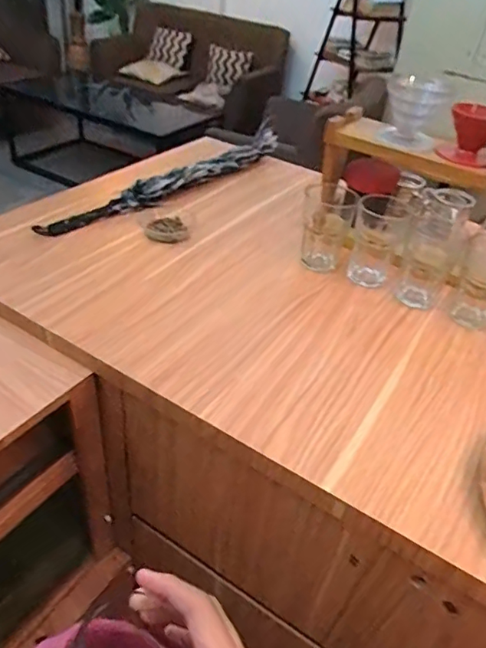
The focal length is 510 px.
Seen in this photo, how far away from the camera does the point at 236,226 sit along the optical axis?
3.201 feet

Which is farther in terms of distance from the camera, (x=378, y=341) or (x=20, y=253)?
(x=20, y=253)

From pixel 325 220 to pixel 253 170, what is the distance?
0.983 ft

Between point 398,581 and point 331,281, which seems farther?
point 331,281

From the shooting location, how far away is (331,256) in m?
0.86

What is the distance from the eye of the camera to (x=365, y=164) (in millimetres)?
944

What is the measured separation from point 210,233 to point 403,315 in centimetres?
37.3

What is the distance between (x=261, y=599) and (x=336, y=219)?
0.61 m

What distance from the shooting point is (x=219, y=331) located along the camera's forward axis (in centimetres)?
72.8

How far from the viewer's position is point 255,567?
0.73 m

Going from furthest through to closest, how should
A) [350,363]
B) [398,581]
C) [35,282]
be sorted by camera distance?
1. [35,282]
2. [350,363]
3. [398,581]

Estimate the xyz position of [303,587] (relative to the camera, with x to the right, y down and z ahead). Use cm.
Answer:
(7.9, 34.7, 67.6)

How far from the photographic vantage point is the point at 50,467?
73.3 cm

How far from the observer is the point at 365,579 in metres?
0.58

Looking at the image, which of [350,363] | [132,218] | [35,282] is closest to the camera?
[350,363]

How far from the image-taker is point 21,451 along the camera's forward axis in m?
0.72

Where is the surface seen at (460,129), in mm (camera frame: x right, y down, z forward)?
(337, -301, 797)

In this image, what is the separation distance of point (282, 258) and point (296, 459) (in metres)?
0.43

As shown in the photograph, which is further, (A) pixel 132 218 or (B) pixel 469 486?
(A) pixel 132 218

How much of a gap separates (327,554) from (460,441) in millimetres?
206

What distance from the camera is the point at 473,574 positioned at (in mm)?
484

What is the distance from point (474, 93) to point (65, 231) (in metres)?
1.93

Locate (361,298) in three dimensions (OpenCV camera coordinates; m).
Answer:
(0.189, -0.041, 0.823)
